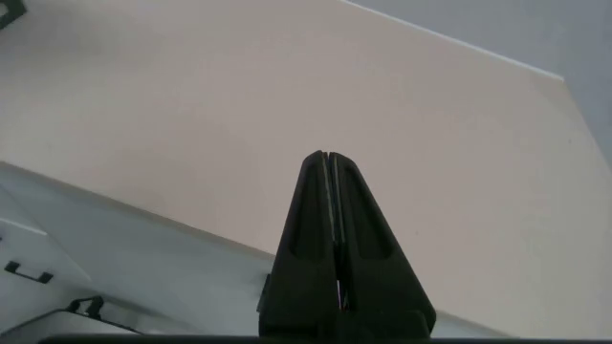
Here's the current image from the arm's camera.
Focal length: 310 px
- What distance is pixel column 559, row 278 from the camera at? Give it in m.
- 0.336 m
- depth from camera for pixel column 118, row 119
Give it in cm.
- 33.2 cm
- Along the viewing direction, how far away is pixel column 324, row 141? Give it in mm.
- 380 mm
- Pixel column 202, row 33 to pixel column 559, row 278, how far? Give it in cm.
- 54.8 cm
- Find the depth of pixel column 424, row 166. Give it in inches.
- 15.4 in
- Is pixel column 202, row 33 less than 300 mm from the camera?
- no
